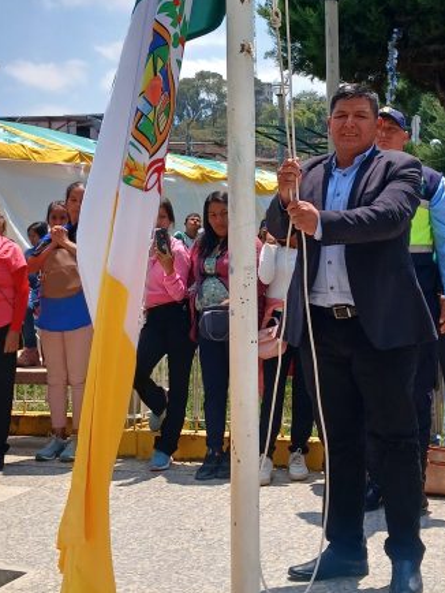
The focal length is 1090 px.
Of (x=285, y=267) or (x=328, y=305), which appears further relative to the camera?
(x=285, y=267)

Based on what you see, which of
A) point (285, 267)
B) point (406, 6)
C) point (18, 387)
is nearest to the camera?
point (285, 267)

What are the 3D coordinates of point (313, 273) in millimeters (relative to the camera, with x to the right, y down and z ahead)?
(388, -100, 4684)

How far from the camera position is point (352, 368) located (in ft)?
15.3

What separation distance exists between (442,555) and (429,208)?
1.90 m

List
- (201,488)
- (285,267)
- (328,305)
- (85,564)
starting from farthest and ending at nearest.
(201,488) → (285,267) → (328,305) → (85,564)

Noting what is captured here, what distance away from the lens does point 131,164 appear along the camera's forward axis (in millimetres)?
4105

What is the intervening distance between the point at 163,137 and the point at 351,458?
168 centimetres

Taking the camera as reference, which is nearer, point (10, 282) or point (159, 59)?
point (159, 59)

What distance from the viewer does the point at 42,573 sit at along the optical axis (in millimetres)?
4996

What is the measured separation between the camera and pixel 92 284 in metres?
4.07

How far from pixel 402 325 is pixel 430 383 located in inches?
66.9

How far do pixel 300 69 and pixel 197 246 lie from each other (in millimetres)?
12847

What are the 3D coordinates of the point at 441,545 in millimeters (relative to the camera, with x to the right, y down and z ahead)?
(1064, 1195, 5524)

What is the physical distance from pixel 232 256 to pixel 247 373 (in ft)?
1.38

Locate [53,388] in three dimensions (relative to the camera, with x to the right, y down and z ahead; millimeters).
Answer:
(-1269, 681, 8319)

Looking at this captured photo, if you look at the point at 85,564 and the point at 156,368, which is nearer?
the point at 85,564

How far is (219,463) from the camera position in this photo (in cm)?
740

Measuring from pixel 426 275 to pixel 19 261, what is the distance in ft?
10.6

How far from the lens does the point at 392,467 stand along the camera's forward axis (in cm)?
461

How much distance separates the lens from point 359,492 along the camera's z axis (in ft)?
16.3

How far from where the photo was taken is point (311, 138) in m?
33.5

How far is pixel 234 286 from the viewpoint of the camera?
13.1ft
